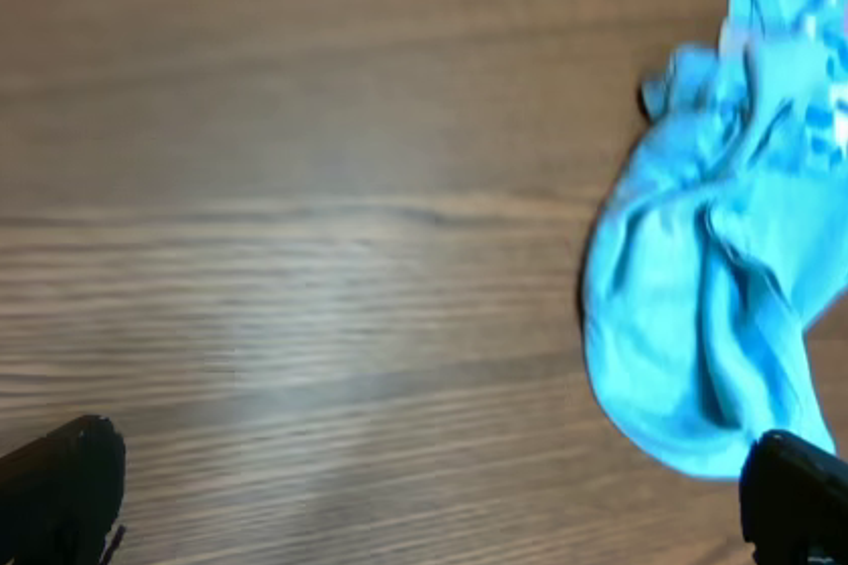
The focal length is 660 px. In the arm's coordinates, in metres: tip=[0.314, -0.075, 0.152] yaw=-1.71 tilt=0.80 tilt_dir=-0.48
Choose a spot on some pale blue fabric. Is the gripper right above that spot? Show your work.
Pale blue fabric: pixel (739, 235)
Going straight down, the gripper lands at: (290, 428)
Error right in the image ≈ 0.216 m
Error up in the image ≈ 0.093 m
Image right, in the arm's axes = (cos(yaw), sin(yaw)) = (cos(-1.71), sin(-1.71)) = (-0.139, -0.990)
Image up, in the arm's axes = (-sin(yaw), cos(yaw)) = (0.990, -0.139)
Move = error right × image right + error up × image up = 0.216 × (-0.139, -0.990) + 0.093 × (0.990, -0.139) = (0.062, -0.227) m
Goal = tip + move = (0.314, -0.075) + (0.062, -0.227) = (0.376, -0.302) m
Length of the move = √(0.062² + (-0.227)²) = 0.235 m
Lined up (within 0.02 m)? 0.235 ≥ 0.02, so no
